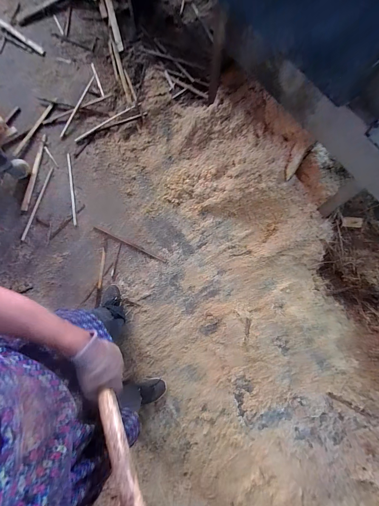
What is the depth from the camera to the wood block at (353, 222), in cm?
117.0
